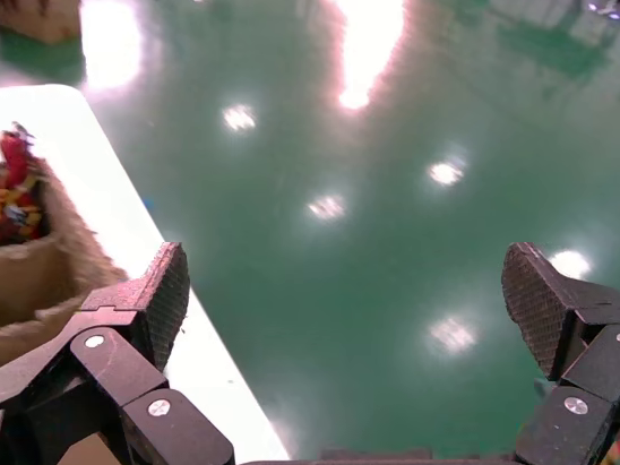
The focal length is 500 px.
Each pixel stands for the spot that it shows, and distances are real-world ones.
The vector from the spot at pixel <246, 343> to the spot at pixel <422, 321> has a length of 0.60 m.
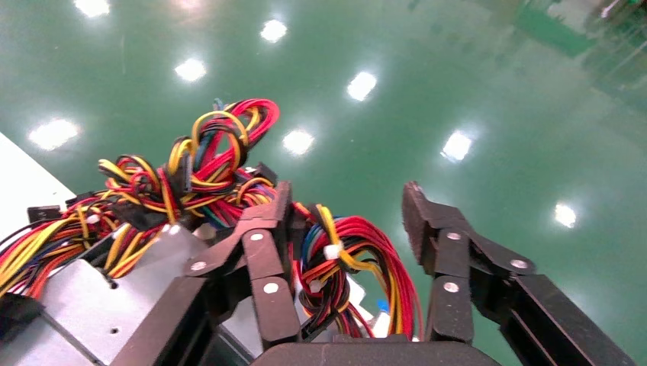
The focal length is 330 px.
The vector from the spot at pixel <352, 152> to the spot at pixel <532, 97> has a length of 1.96 m.
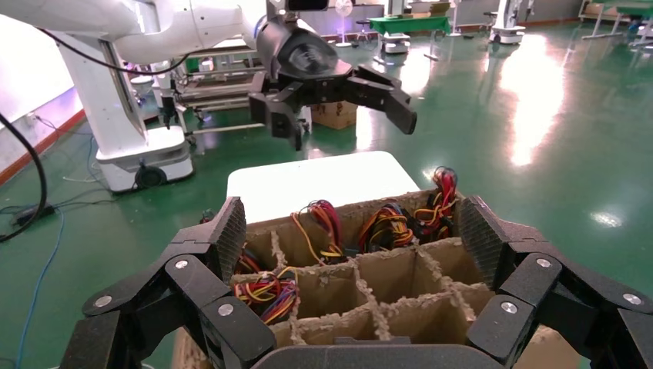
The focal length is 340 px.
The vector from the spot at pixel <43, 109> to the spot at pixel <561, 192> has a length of 4.42 m.
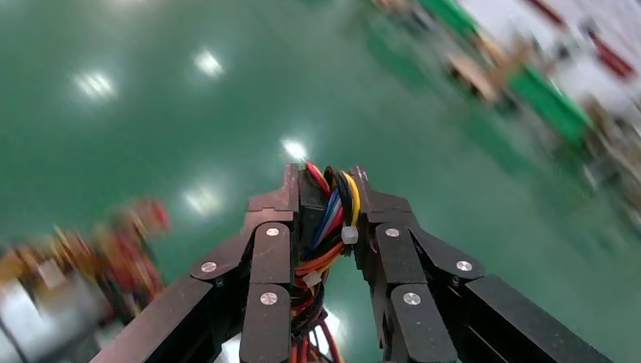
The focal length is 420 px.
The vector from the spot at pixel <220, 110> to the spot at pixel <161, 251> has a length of 0.97 m.
